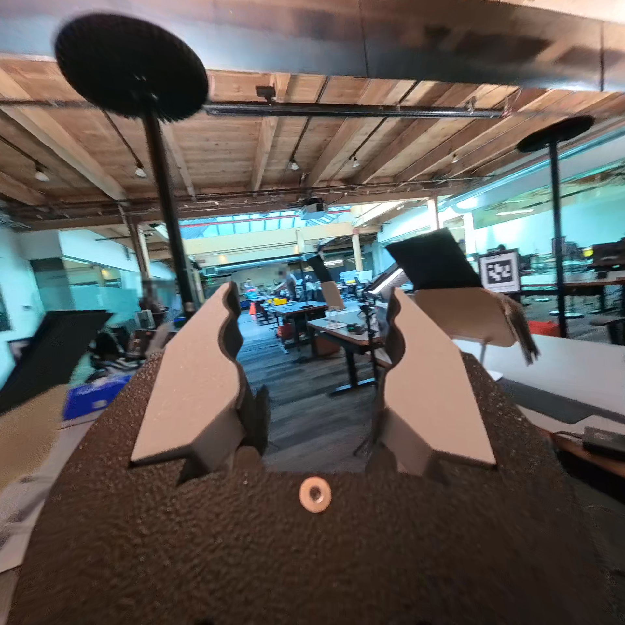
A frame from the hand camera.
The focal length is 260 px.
<question>the depth at pixel (x=491, y=368)? Answer in mm. Just the number.</question>
<answer>1058</answer>
<question>I'd like to know which is nearer the camera: pixel (x=109, y=143) or pixel (x=474, y=460).</question>
<answer>pixel (x=474, y=460)</answer>
<question>what is distance of pixel (x=296, y=91) to the camera
Answer in mm. Just the number.</question>
<answer>3208</answer>
